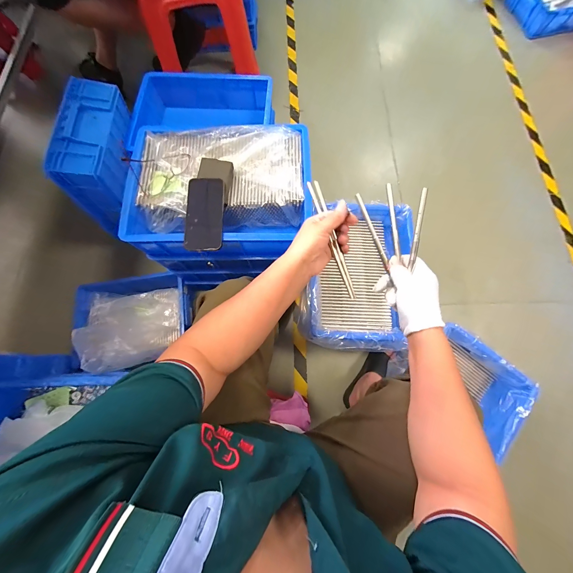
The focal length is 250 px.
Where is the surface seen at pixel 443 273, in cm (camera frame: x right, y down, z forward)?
(57.5, -4.7, 90.5)

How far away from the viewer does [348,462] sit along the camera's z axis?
1.367ft

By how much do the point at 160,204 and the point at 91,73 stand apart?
44.26 inches

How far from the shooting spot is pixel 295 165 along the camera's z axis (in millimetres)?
582

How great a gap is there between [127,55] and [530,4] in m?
1.855

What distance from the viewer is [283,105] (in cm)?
110.4

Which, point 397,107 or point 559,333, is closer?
point 559,333

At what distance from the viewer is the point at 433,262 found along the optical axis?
933 millimetres

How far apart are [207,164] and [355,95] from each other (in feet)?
3.459

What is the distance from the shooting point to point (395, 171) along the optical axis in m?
1.056

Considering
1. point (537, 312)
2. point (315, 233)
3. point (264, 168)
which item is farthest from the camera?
point (537, 312)

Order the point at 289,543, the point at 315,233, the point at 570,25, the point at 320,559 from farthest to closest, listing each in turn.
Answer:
the point at 570,25 → the point at 315,233 → the point at 289,543 → the point at 320,559

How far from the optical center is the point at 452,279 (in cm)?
88.8

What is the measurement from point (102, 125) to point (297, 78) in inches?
37.44

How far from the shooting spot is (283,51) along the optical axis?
121.1 cm

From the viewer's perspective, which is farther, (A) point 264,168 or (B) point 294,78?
(B) point 294,78

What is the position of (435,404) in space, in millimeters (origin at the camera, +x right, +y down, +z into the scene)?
(196, 154, 324)

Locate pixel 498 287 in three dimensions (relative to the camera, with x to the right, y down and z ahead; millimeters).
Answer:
(721, 5, 843)

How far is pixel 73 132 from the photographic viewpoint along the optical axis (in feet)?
2.032

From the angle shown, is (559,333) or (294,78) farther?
(294,78)

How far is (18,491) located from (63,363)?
0.764 metres

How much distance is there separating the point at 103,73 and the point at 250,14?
2.300 ft

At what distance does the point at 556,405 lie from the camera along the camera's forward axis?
2.845ft
